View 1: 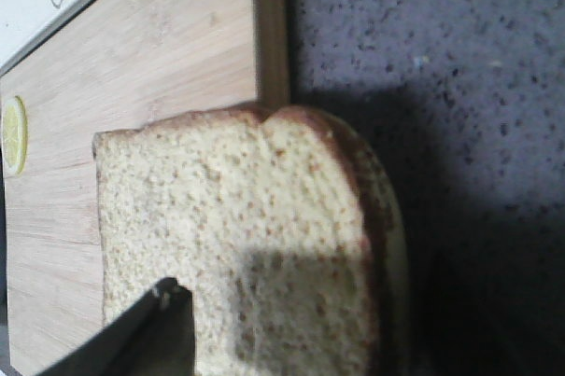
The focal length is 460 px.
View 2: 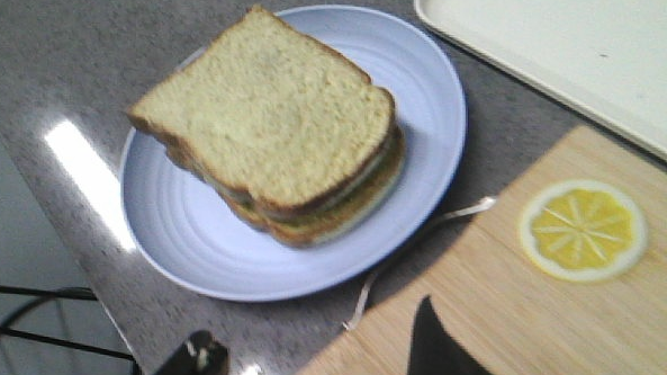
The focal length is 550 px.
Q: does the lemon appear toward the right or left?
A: Right
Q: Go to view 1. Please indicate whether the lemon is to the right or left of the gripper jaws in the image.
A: Left
